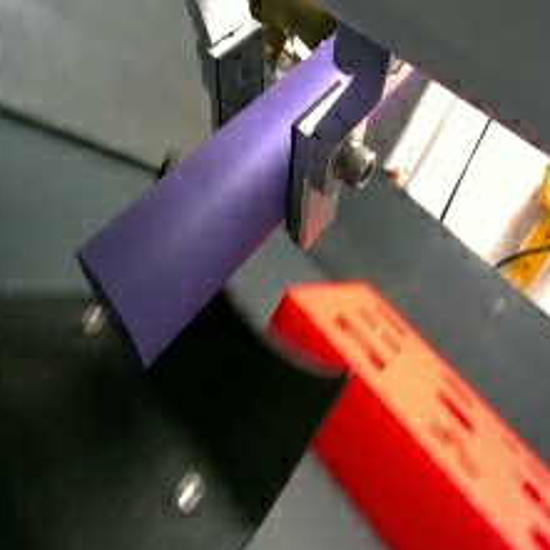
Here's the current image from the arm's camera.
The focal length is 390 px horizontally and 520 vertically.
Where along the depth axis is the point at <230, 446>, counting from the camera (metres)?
About 0.168 metres.
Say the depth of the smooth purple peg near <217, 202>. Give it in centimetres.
It's roughly 11.3 centimetres from the lens.
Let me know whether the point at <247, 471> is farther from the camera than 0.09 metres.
Yes.
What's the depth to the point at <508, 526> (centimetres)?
It's roughly 21.7 centimetres from the lens.
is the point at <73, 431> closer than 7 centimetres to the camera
No.
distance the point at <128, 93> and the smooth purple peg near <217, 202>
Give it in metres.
The distance is about 0.330 metres.
